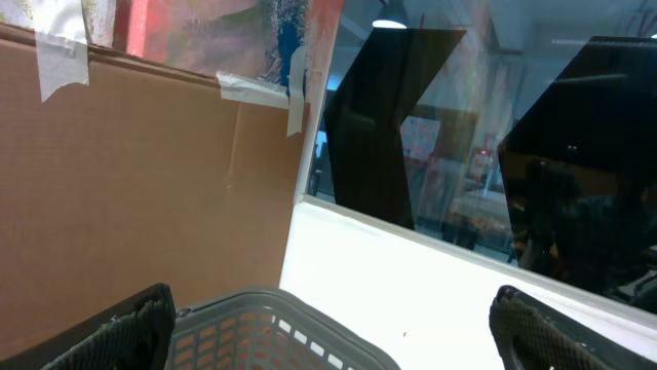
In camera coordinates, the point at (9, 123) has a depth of 38 centimetres.
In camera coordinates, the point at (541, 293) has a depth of 59 centimetres.
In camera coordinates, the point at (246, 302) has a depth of 54 centimetres.
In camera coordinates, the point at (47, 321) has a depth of 45 centimetres.
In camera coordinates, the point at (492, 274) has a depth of 63 centimetres.
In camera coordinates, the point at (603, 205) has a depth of 57 centimetres.
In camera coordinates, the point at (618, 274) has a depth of 56 centimetres.
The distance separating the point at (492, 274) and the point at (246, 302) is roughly 45 centimetres.
